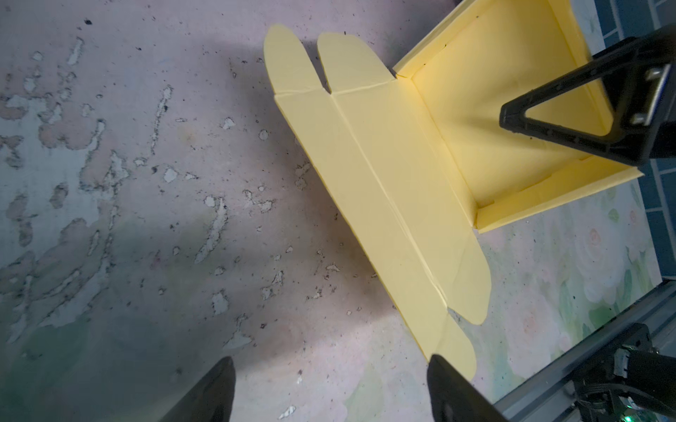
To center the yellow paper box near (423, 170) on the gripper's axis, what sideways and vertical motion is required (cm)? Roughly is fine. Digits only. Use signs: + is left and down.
(-8, -4)
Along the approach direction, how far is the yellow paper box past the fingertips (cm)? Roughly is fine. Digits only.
13
